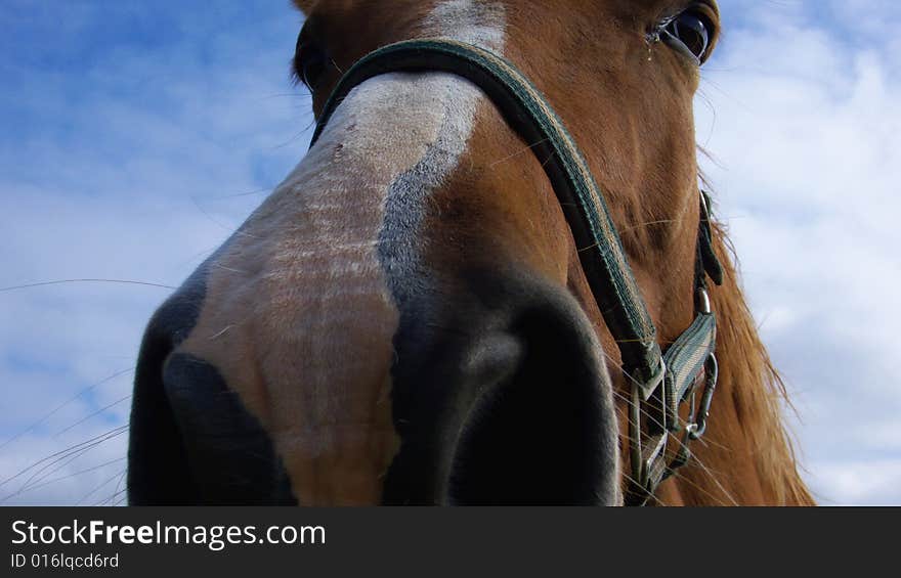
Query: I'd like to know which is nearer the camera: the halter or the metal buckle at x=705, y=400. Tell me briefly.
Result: The halter is in front.
